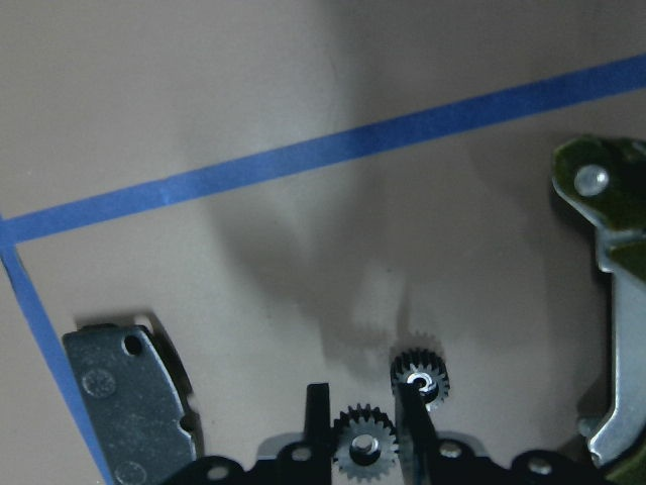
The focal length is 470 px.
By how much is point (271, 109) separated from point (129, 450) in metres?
0.148

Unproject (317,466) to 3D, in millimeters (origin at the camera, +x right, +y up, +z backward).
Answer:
(-2, -51, -108)

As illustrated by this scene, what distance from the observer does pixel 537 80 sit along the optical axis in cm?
14.7

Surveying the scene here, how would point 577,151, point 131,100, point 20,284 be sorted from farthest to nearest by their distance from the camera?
point 20,284 → point 131,100 → point 577,151

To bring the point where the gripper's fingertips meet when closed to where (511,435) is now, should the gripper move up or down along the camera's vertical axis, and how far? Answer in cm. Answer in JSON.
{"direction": "down", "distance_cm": 2.0}

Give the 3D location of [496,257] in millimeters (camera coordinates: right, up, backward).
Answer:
(60, -4, -166)

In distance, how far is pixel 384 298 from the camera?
17.4 cm

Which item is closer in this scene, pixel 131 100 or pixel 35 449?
pixel 131 100

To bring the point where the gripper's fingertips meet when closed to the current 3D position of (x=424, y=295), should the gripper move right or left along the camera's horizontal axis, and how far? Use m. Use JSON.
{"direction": "right", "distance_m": 0.024}

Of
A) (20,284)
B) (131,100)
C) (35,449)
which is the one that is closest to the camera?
(131,100)

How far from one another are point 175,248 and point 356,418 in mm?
89

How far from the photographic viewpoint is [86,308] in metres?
0.186

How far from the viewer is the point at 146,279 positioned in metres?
0.180

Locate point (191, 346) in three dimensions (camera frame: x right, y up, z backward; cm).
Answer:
(-5.4, -4.1, -18.7)

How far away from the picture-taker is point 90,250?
0.584 feet

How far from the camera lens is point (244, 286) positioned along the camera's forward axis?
17.7 cm

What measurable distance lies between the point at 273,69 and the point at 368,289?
0.274 ft

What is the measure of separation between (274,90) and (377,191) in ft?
0.158

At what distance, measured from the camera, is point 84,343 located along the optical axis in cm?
17.8

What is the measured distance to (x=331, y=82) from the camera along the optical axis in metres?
0.153

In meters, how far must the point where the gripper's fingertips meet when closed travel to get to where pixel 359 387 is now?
0.027

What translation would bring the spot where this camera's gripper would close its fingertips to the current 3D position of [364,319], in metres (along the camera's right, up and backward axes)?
(0.002, 0.029, -0.017)

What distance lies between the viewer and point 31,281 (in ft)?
0.605

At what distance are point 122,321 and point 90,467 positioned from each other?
79mm

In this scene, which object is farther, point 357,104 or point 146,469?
point 146,469

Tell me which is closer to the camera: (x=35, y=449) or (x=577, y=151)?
(x=577, y=151)

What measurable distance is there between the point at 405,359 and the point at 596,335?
2.75 inches
